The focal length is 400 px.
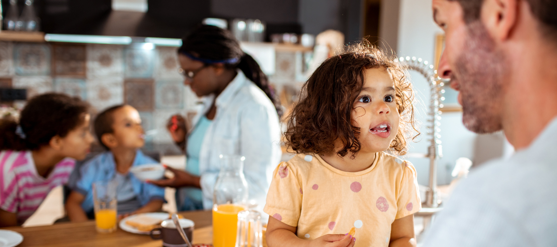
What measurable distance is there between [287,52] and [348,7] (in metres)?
1.37

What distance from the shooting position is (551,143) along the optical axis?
36cm

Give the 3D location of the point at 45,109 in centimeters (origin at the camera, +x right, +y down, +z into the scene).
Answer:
(-98, -6, 169)

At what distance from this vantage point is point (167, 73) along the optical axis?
365 cm

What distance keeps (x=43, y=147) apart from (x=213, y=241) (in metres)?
1.08

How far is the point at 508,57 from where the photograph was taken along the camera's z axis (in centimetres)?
42

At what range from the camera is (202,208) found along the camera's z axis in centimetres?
173

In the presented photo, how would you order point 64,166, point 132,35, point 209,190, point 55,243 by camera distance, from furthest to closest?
1. point 132,35
2. point 64,166
3. point 209,190
4. point 55,243

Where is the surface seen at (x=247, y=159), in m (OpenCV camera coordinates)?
(-0.12, 0.14, 1.56)

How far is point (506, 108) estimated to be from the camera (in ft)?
1.44

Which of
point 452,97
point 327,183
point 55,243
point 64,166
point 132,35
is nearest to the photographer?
point 327,183

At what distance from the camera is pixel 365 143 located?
2.62 ft

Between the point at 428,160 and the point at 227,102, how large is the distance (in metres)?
1.82

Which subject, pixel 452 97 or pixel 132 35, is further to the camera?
pixel 452 97

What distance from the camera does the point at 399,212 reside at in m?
0.84

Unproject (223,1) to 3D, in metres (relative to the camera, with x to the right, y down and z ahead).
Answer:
(-0.43, -0.96, 3.17)

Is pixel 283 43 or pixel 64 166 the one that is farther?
pixel 283 43

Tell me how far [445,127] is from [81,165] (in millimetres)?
2918

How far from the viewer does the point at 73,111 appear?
5.72ft

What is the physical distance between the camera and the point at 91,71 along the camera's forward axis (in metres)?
3.44

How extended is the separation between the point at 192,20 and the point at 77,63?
111cm

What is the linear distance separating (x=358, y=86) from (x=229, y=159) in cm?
38

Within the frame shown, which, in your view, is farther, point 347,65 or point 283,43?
point 283,43
